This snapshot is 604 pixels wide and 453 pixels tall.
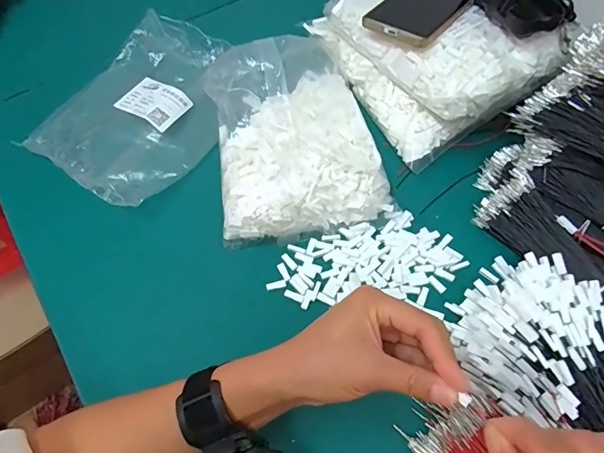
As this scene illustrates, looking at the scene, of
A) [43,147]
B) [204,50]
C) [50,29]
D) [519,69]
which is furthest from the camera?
[50,29]

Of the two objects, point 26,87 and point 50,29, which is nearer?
point 26,87

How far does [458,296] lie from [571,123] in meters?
0.19

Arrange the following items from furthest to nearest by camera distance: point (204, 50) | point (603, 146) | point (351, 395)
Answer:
point (204, 50)
point (603, 146)
point (351, 395)

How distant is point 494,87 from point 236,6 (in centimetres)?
46.3

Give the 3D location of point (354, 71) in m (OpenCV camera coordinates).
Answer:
(0.063, -0.188, 0.527)

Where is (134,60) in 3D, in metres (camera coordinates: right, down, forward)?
(-0.215, -0.214, 0.560)

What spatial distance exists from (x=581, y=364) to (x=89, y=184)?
50.1 cm

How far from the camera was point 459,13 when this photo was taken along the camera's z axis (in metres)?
0.47

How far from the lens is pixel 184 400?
29.9 cm

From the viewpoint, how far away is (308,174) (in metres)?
0.44

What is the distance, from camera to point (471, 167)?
0.50 m

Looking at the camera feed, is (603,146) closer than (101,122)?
Yes

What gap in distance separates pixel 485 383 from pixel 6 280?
49.11 inches

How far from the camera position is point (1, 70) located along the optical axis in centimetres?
59.6

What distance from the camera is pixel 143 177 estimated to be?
1.601ft

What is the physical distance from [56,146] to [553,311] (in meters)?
0.54

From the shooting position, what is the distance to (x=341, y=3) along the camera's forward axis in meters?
0.52

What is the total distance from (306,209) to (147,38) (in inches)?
13.40

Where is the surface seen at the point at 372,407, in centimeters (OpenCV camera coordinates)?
(6.2, 15.8, 38.1)

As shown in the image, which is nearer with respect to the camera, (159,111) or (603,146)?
(603,146)

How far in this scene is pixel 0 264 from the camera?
45.16 inches

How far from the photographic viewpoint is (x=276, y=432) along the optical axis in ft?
1.21
